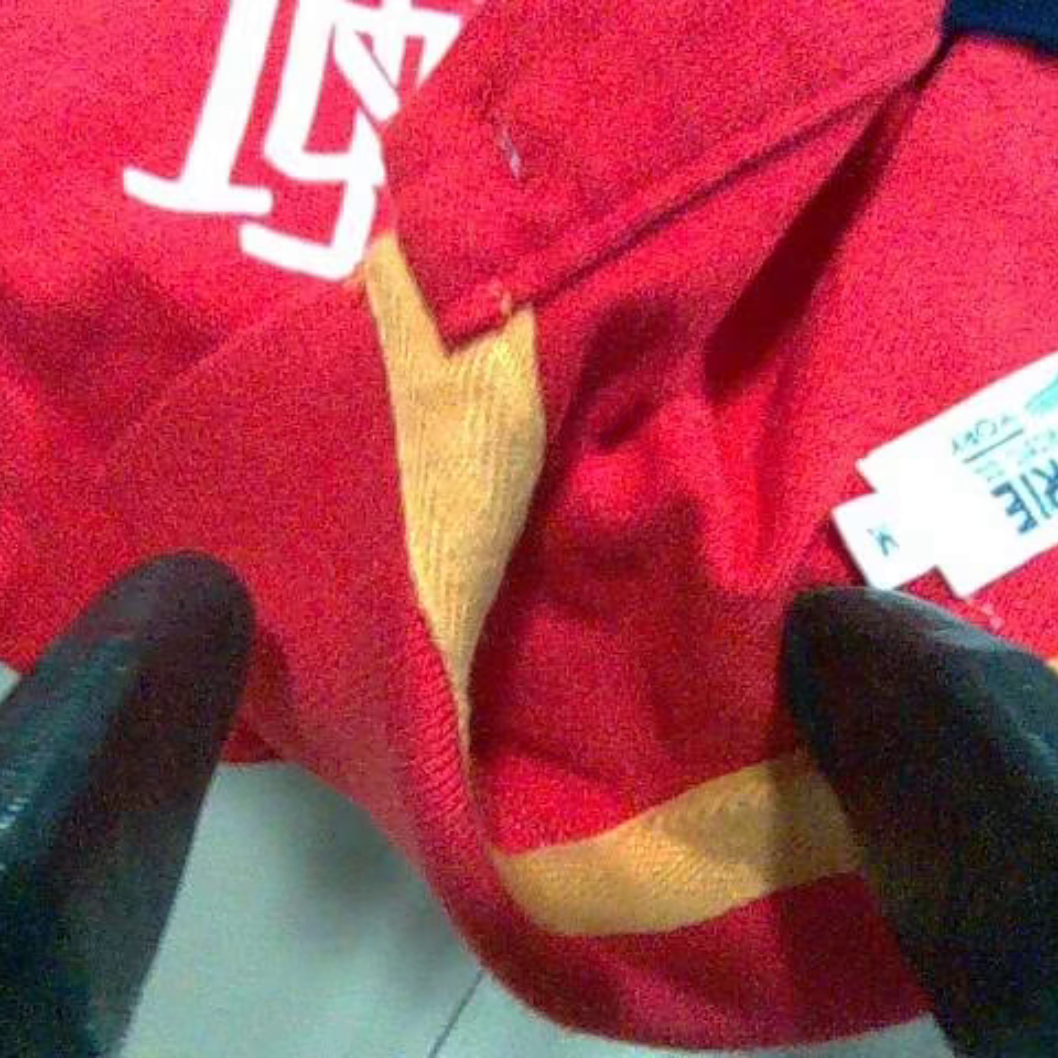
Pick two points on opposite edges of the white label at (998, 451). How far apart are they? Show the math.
True span ≈ 2.0 cm
Edge pixels: (968, 397), (1052, 547)
Span in pixels = √((1052 − 968)² + (547 − 397)²) = 172 px
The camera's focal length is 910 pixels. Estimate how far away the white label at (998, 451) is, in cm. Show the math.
Depth = focal length × true span ÷ span in pixels = 910 × 2.0 ÷ 172 = 10.6 cm
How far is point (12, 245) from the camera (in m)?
0.120
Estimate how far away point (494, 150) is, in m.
0.094
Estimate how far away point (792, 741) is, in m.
0.103
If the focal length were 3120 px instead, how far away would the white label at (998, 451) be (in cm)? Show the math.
Depth = focal length × true span ÷ span in pixels = 3120 × 2.0 ÷ 172 = 36.3 cm
